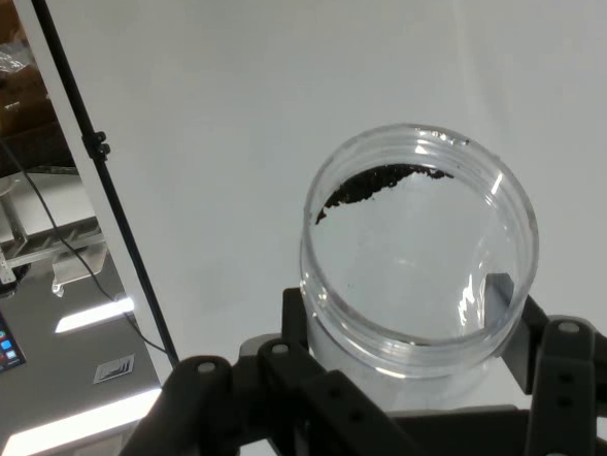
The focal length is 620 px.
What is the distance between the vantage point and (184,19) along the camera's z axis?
42.49 inches

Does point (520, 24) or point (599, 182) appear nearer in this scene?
point (520, 24)

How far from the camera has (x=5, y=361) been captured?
1059 millimetres

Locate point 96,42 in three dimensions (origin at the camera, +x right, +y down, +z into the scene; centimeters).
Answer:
(-35.8, -32.0, 108.9)

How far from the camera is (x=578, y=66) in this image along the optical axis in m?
1.075

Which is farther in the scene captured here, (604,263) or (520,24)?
(604,263)

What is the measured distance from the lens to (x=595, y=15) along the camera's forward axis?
1043 mm

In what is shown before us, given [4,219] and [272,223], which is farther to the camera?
[4,219]

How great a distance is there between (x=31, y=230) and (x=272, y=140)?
3.188 meters

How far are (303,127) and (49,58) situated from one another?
446 millimetres

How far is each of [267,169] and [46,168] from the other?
0.995 m

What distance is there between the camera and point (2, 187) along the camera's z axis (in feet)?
7.381

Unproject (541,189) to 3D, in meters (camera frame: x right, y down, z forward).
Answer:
(0.440, -0.071, 1.165)

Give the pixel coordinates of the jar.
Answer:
[419,251]

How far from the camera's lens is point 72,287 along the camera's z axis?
154.60 inches

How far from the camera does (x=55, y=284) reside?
387.3cm

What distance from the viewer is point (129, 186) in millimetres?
1180

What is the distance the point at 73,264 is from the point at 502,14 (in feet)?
11.019
